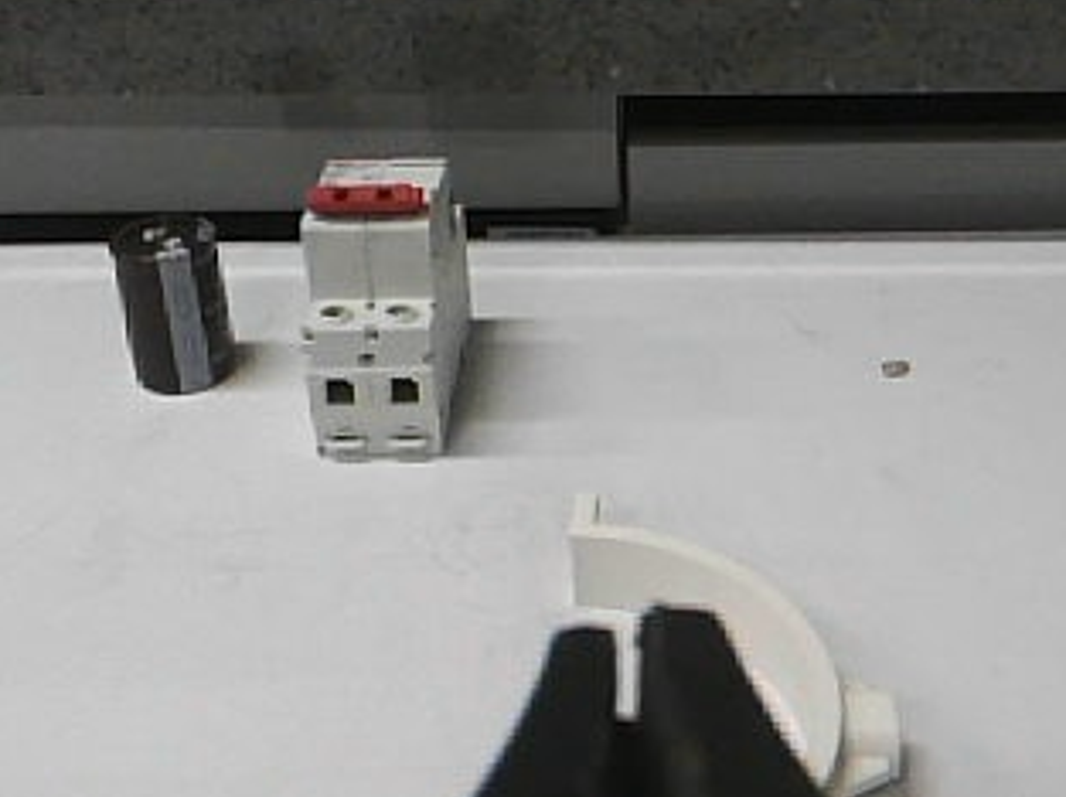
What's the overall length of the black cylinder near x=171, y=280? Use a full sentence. The real-world length of the black cylinder near x=171, y=280 comes to approximately 53 millimeters.
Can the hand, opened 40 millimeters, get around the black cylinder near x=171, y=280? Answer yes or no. yes
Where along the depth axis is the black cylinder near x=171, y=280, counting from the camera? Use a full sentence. From the viewpoint of this photo, the black cylinder near x=171, y=280 is 481 millimeters away.
